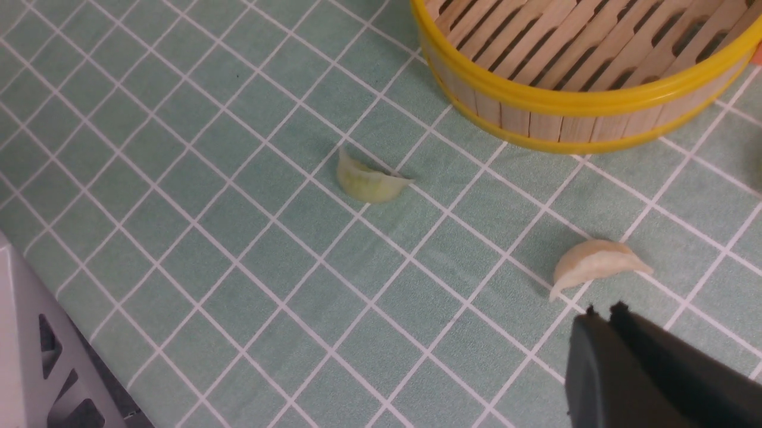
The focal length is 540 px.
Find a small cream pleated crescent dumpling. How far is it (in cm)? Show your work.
Position in the image: (596, 259)
Edges: (589, 240), (599, 278)
Size in pixels = √((599 − 589)² + (278 − 240)²) = 39 px
Actual size ≈ 2.4 cm
Depth = focal length × actual size ÷ size in pixels = 540 × 2.4 ÷ 39 = 33.2 cm
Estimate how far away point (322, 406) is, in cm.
34.4
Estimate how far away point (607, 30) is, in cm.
34.8
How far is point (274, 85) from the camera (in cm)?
42.0
